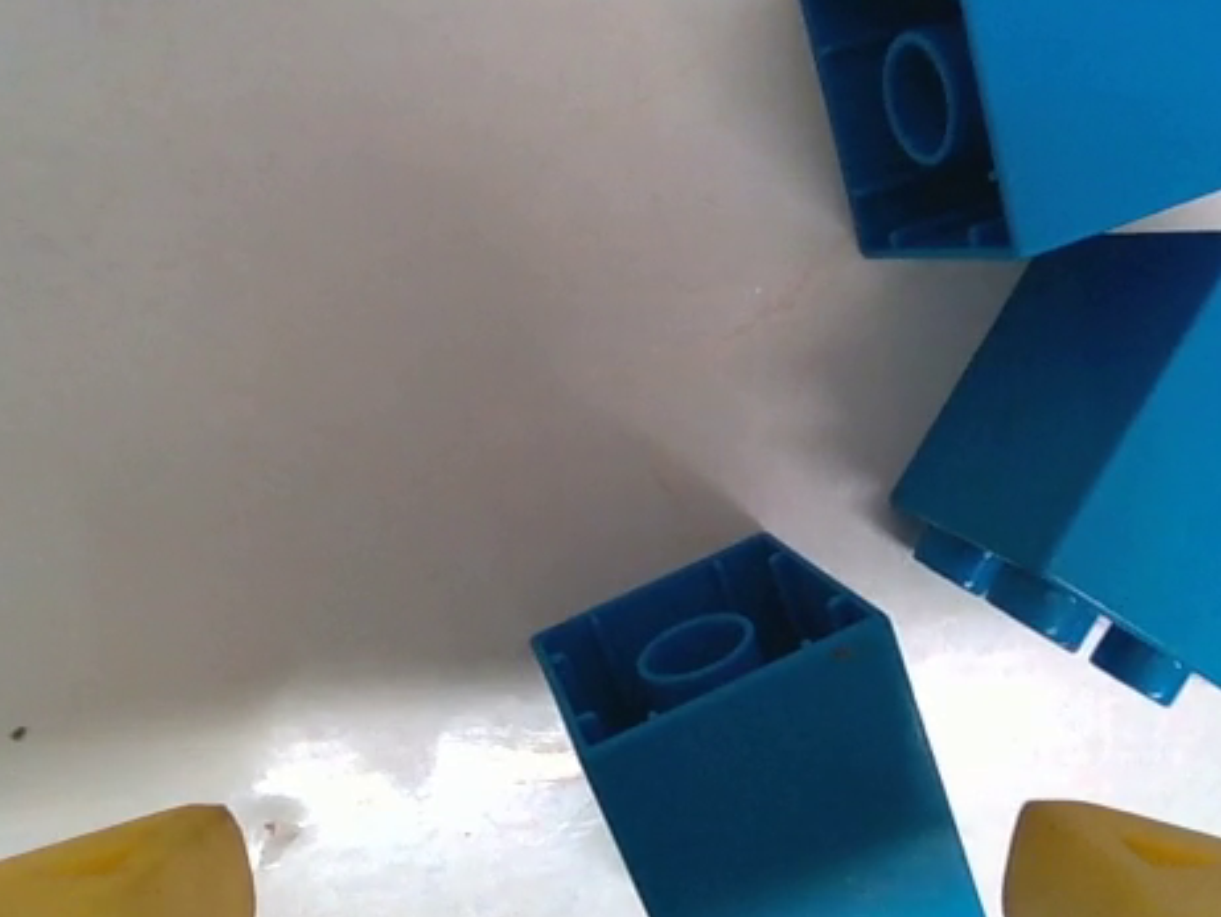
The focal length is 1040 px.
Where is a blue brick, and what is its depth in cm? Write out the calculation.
Position in the image: (733, 698)
Opposite edges: (624, 856), (922, 724)
Span in pixels = √((922 − 624)² + (856 − 724)²) = 326 px
Actual span ≈ 3.1 cm
Depth = focal length × actual span / span in pixels = 1040 × 3.1 / 326 = 9.9 cm
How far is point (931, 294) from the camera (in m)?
0.125
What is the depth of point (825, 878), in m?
0.099
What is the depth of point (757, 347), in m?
0.122
